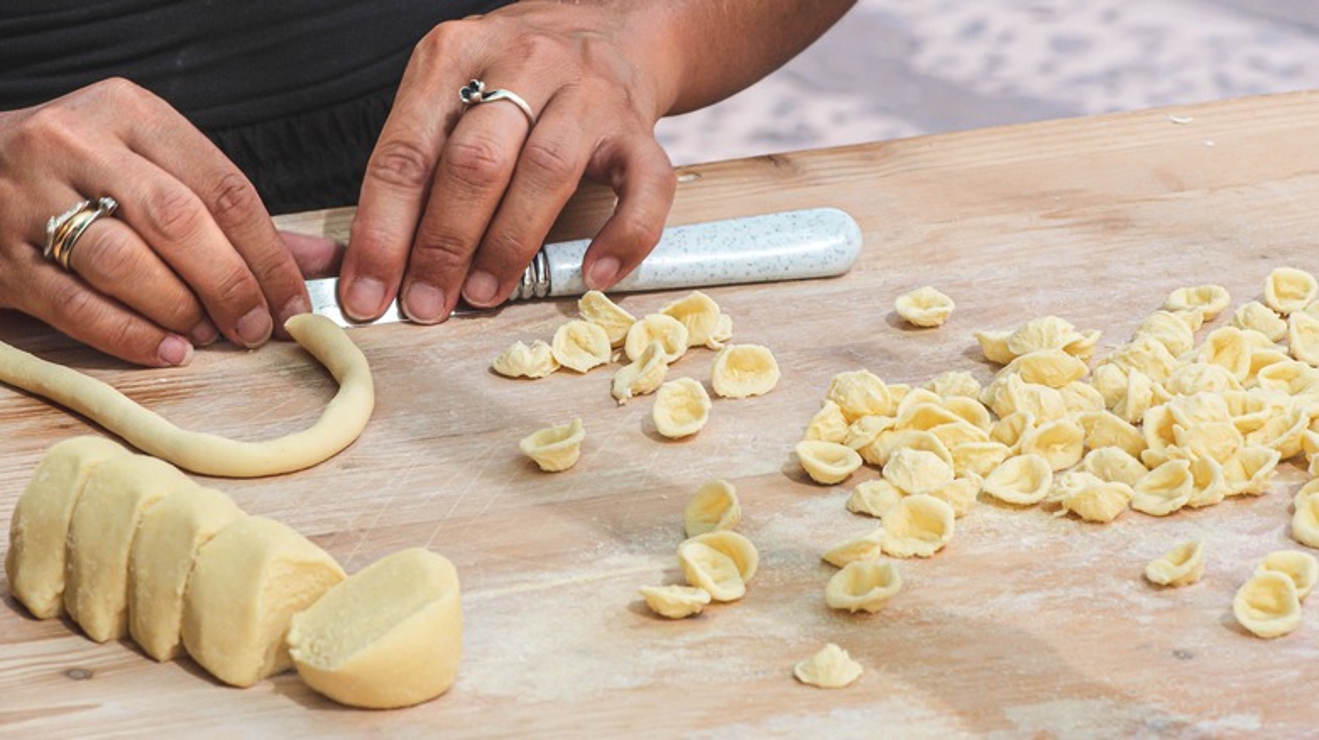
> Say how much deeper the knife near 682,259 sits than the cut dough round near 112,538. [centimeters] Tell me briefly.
by 15.4 cm
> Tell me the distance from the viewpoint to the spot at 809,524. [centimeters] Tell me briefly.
The camera is 59.0 cm from the spot at 809,524.
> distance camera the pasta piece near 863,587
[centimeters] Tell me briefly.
Maybe 55.8 cm.
